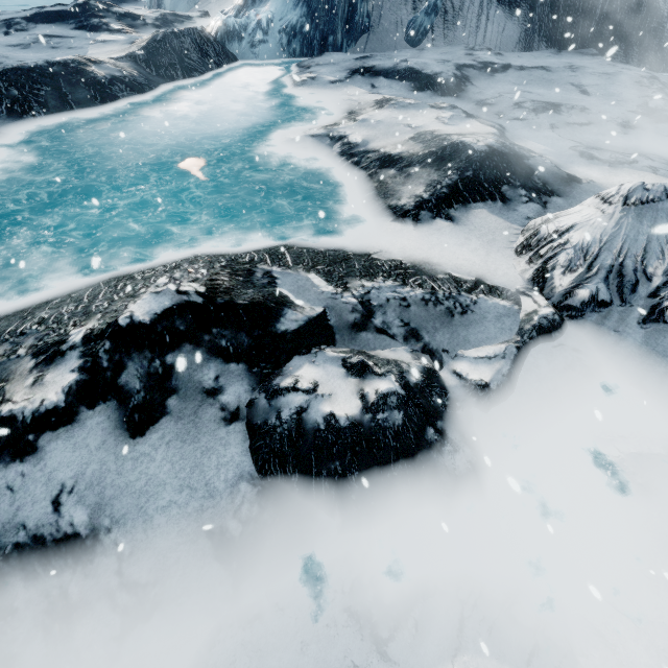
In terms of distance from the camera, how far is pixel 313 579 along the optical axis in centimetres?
287

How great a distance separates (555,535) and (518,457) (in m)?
0.74

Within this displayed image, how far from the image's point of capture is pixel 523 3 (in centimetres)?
1669

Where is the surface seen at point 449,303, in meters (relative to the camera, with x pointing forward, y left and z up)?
(4.69, -1.62, 0.43)

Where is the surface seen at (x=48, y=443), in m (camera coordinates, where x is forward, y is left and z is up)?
(3.02, 2.58, -0.98)

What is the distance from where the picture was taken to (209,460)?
3.15m

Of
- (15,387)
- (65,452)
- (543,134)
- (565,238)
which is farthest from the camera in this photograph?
(543,134)

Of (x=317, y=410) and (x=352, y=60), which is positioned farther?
(x=352, y=60)

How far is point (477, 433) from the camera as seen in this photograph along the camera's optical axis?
12.3ft

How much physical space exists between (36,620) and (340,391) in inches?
119

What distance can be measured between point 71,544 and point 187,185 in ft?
24.2

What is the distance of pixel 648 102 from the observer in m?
11.3

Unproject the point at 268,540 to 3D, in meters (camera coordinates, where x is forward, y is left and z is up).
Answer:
(3.01, 0.59, -1.86)

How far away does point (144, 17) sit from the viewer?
19.1 m

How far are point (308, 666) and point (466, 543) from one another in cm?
165

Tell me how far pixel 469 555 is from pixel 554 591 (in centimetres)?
73

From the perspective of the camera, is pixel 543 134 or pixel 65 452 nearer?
pixel 65 452

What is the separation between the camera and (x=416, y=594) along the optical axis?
2.83 metres

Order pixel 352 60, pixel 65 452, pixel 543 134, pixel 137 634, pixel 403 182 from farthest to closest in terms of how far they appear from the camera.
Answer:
pixel 352 60
pixel 543 134
pixel 403 182
pixel 65 452
pixel 137 634

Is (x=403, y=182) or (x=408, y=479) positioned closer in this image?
(x=408, y=479)

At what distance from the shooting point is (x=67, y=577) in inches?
108

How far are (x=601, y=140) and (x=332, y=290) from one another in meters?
10.7

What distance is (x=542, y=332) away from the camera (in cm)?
453
